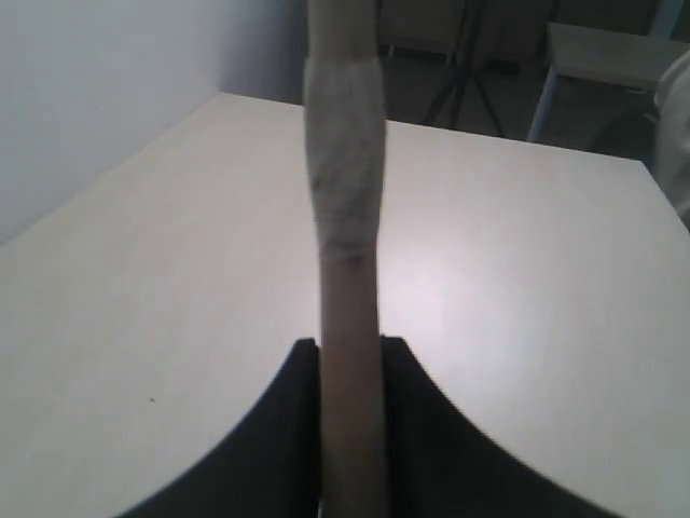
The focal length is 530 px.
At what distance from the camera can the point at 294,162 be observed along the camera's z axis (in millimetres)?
681

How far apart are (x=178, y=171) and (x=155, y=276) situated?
0.677 feet

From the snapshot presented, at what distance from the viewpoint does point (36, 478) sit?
0.298 m

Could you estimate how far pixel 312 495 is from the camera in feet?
0.281

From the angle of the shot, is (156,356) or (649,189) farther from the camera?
(649,189)

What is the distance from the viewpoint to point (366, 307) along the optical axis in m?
0.096

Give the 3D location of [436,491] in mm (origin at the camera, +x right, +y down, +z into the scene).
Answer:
(11, 30, 62)

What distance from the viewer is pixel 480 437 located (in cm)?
7.6

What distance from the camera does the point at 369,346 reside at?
9.5cm

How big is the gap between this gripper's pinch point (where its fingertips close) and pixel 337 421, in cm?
2.8

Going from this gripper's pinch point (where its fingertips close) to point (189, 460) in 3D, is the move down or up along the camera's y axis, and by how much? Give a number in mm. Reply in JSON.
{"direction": "down", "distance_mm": 101}

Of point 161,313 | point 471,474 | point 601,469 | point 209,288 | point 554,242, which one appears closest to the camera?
point 471,474

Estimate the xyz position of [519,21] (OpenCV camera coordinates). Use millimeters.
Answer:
(882, -1072, 2683)

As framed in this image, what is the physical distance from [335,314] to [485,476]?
0.038 m

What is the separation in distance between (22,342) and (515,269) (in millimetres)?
426

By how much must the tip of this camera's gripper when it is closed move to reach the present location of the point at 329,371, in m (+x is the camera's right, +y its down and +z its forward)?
(-0.004, -0.008, -0.025)

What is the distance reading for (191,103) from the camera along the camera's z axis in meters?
0.762

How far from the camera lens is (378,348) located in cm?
9.7

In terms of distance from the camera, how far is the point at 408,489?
0.236 feet

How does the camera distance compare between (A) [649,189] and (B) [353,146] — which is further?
(A) [649,189]

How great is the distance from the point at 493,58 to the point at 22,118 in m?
2.692

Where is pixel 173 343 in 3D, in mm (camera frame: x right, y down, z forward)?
(-126, 80, 394)

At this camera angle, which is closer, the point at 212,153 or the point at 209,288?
the point at 209,288

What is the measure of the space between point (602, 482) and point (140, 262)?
39.2 cm

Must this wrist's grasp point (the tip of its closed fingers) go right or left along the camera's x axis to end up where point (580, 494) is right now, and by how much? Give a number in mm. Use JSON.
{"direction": "right", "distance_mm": 144}

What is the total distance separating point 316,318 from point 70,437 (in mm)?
189

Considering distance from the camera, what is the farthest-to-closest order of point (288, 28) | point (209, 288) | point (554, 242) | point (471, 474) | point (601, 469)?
1. point (288, 28)
2. point (554, 242)
3. point (209, 288)
4. point (601, 469)
5. point (471, 474)
